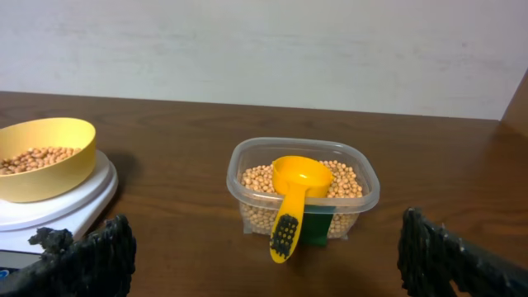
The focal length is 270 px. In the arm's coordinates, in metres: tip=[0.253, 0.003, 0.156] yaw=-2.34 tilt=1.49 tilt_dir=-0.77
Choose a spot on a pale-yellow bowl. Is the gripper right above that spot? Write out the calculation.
Pale-yellow bowl: at (37, 185)
Spot straight below the gripper: below the picture
Offset right in the picture ≈ -0.212 m
Offset up in the picture ≈ 0.136 m
Picture right, in the arm's axes = (cos(yaw), sin(yaw)) = (cos(-2.34), sin(-2.34)) = (-0.696, -0.718)
Picture up, in the arm's axes = (-sin(yaw), cos(yaw)) = (0.718, -0.696)
Move = offset right * picture right + offset up * picture up = -0.212 * (-0.696, -0.718) + 0.136 * (0.718, -0.696) = (0.245, 0.058) m
Target = tip + move = (0.253, 0.003) + (0.245, 0.058) = (0.498, 0.061) m
Length of the move = sqrt(0.245^2 + 0.058^2) = 0.252 m
Lined up (within 0.02 m)? 0.252 >= 0.02, so no
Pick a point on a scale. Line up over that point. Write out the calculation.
Scale: at (68, 211)
Spot straight below the gripper: below the picture
Offset right in the picture ≈ -0.199 m
Offset up in the picture ≈ 0.143 m
Picture right, in the arm's axes = (cos(yaw), sin(yaw)) = (cos(-2.34), sin(-2.34)) = (-0.696, -0.718)
Picture up, in the arm's axes = (-sin(yaw), cos(yaw)) = (0.718, -0.696)
Move = offset right * picture right + offset up * picture up = -0.199 * (-0.696, -0.718) + 0.143 * (0.718, -0.696) = (0.241, 0.043) m
Target = tip + move = (0.253, 0.003) + (0.241, 0.043) = (0.494, 0.046) m
Length of the move = sqrt(0.241^2 + 0.043^2) = 0.245 m
Lined up before moving (within 0.02 m)? 0.245 >= 0.02, so no
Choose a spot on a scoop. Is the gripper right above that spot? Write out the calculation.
Scoop: at (299, 186)
Spot straight below the gripper: below the picture
Offset right in the picture ≈ 0.040 m
Offset up in the picture ≈ 0.150 m
Picture right, in the arm's axes = (cos(yaw), sin(yaw)) = (cos(-2.34), sin(-2.34)) = (-0.696, -0.718)
Picture up, in the arm's axes = (-sin(yaw), cos(yaw)) = (0.718, -0.696)
Move = offset right * picture right + offset up * picture up = 0.040 * (-0.696, -0.718) + 0.150 * (0.718, -0.696) = (0.080, -0.133) m
Target = tip + move = (0.253, 0.003) + (0.080, -0.133) = (0.333, -0.130) m
Length of the move = sqrt(0.080^2 + (-0.133)^2) = 0.155 m
Lined up (within 0.02 m)? 0.155 >= 0.02, so no
